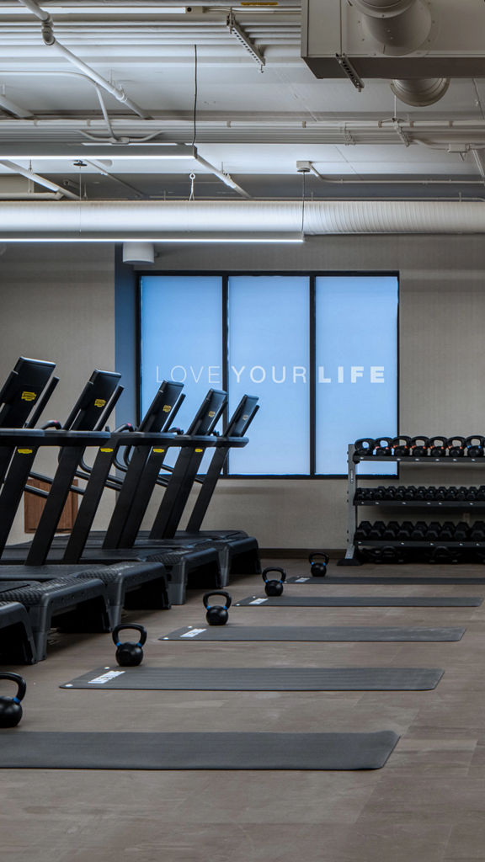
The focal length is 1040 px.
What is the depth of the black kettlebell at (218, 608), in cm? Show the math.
Edge pixels: (217, 589), (217, 626)
True size ≈ 24.2 cm
Apparent size = 626 - 589 = 37 px
Distance = focal length * true size / apparent size = 1040 * 24.2 / 37 = 680.2 cm
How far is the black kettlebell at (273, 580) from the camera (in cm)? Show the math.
Edge pixels: (273, 566), (273, 597)
True size ≈ 24.6 cm
Apparent size = 597 - 566 = 31 px
Distance = focal length * true size / apparent size = 1040 * 24.6 / 31 = 825.3 cm
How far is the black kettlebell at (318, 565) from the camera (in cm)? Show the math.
Edge pixels: (318, 552), (318, 578)
True size ≈ 24.7 cm
Apparent size = 578 - 552 = 26 px
Distance = focal length * true size / apparent size = 1040 * 24.7 / 26 = 988.0 cm
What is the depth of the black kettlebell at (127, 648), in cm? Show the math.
Edge pixels: (129, 623), (129, 667)
True size ≈ 23.1 cm
Apparent size = 667 - 623 = 44 px
Distance = focal length * true size / apparent size = 1040 * 23.1 / 44 = 546.0 cm
